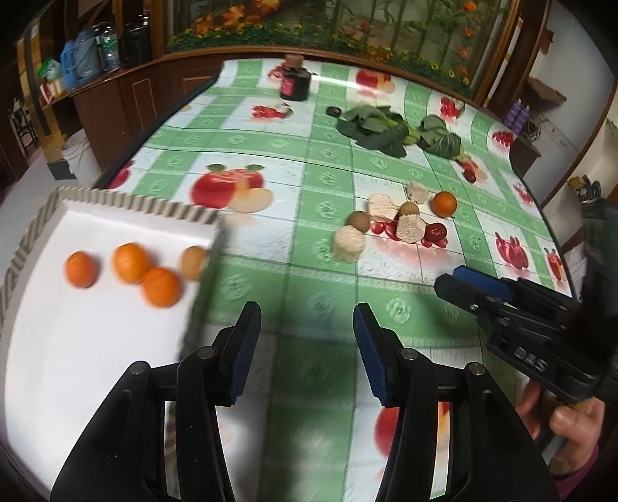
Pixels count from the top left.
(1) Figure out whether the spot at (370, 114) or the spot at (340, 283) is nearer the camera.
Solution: spot at (340, 283)
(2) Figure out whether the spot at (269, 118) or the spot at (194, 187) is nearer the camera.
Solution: spot at (194, 187)
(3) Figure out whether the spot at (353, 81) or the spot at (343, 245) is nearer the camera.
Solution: spot at (343, 245)
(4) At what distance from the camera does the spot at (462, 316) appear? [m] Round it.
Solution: 0.19
